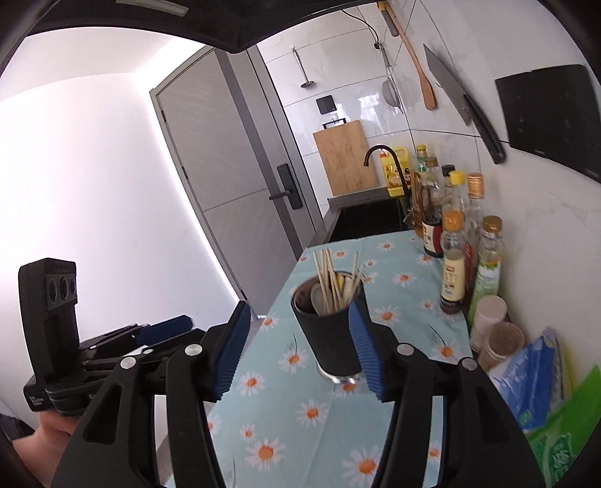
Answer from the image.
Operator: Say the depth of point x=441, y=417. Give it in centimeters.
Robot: The depth is 21.2 centimeters.
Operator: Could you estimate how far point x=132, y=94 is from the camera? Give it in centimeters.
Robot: Around 109.2 centimeters.
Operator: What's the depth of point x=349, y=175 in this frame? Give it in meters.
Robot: I'd say 1.153 meters.
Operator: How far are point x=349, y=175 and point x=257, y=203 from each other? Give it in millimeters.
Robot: Roughly 621 millimeters.
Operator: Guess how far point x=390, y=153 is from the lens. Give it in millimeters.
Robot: Roughly 909 millimeters from the viewpoint.
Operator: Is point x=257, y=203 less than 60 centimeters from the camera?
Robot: no
